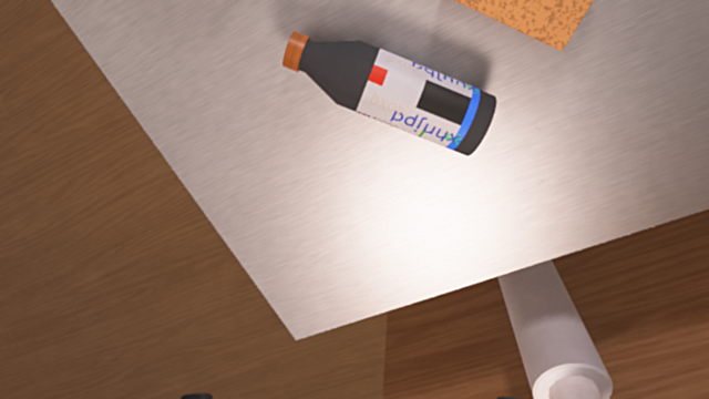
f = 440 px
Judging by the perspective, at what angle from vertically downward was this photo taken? 28 degrees
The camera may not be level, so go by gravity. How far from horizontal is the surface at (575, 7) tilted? 0 degrees
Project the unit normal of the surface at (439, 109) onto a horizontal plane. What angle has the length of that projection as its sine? 14 degrees
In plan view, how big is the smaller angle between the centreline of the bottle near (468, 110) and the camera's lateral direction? 21 degrees
